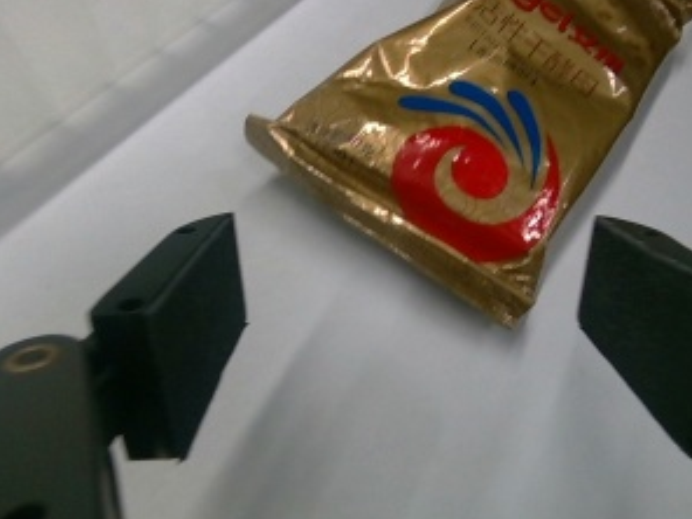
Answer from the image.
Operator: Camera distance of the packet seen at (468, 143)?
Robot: 14.8cm.
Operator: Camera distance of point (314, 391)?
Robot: 13.1cm.
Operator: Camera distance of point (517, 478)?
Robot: 12.0cm.
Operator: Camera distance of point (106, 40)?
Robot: 17.8cm.
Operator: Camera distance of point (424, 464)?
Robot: 12.2cm.
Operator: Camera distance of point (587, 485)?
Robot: 11.9cm.
